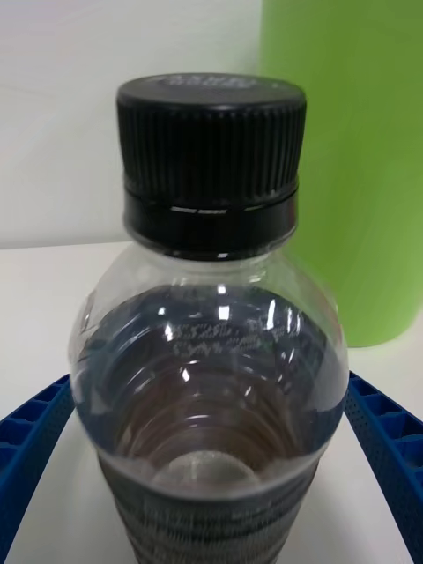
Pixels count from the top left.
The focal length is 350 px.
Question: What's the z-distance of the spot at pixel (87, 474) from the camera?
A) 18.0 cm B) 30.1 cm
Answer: A

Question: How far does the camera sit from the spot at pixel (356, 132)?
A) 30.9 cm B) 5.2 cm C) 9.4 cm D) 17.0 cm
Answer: D

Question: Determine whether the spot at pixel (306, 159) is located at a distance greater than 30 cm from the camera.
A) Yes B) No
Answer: B

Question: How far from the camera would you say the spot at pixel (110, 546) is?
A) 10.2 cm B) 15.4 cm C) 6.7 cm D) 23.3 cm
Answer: B

